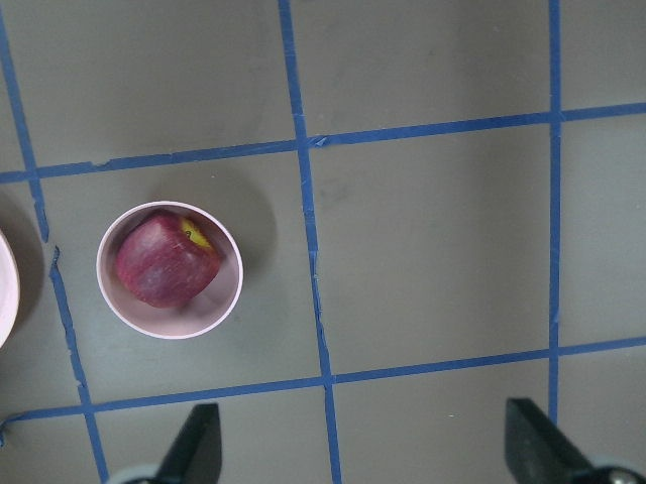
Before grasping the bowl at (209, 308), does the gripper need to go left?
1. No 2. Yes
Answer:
2. Yes
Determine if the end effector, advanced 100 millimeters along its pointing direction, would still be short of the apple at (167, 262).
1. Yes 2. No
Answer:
1. Yes
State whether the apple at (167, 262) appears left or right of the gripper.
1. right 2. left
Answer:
2. left
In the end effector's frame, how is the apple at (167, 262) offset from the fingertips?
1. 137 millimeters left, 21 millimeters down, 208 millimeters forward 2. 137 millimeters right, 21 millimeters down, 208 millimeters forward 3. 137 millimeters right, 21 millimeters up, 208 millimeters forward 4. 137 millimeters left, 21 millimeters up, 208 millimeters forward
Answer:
4. 137 millimeters left, 21 millimeters up, 208 millimeters forward
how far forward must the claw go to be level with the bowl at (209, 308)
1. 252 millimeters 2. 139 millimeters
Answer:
1. 252 millimeters
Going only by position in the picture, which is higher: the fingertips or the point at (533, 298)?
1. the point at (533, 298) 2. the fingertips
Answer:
1. the point at (533, 298)
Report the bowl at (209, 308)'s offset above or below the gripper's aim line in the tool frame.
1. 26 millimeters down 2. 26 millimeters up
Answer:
1. 26 millimeters down
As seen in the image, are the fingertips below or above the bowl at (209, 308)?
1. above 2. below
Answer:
2. below
